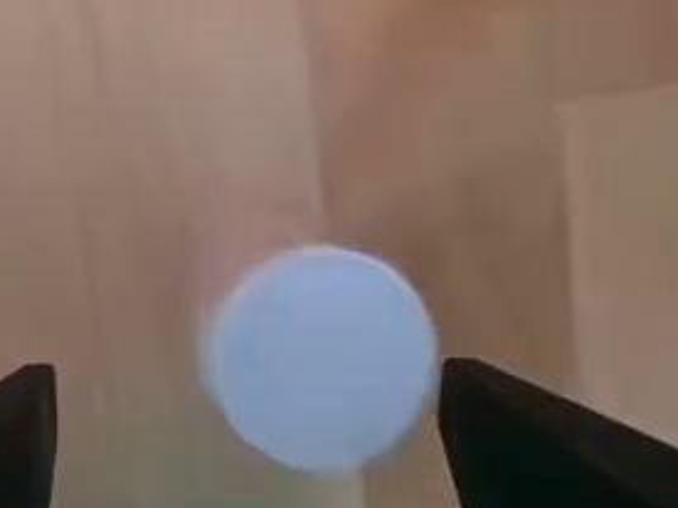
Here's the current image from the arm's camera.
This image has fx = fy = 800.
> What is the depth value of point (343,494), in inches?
Maybe 6.5 in.
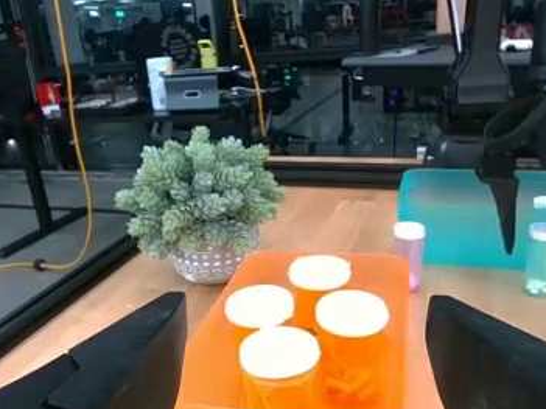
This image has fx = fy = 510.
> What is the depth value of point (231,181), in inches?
Maybe 17.8 in.
